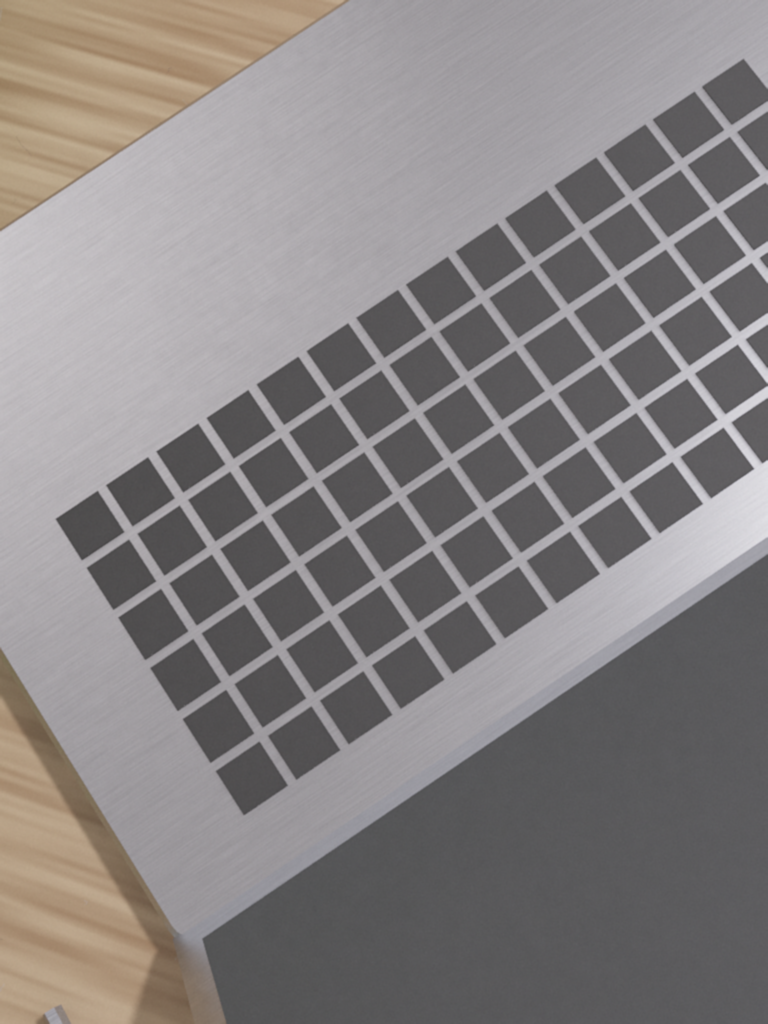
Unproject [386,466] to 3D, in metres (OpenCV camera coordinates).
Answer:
(0.001, -0.014, 0.594)

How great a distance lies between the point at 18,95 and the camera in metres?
0.647

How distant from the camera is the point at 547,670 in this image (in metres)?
0.577

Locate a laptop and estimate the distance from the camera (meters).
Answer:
[416,514], 0.591 meters

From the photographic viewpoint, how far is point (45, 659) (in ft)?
1.945

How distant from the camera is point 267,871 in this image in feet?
1.878

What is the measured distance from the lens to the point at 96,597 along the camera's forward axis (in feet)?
1.953

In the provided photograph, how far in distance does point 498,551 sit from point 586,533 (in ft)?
0.090

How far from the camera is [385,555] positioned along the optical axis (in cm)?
58.8

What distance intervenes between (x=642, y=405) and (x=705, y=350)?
2.6 cm

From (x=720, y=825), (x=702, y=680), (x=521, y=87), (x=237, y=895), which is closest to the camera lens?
(x=720, y=825)

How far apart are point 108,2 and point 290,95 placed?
3.08 inches

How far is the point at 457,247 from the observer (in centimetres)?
60.8

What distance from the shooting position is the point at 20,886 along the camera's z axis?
59.1cm

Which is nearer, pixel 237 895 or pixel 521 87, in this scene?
pixel 237 895

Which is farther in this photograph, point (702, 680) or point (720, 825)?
point (702, 680)

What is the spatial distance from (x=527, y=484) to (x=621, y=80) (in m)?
0.136

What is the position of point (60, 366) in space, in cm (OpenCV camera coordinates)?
(-10.4, -4.7, 61.3)
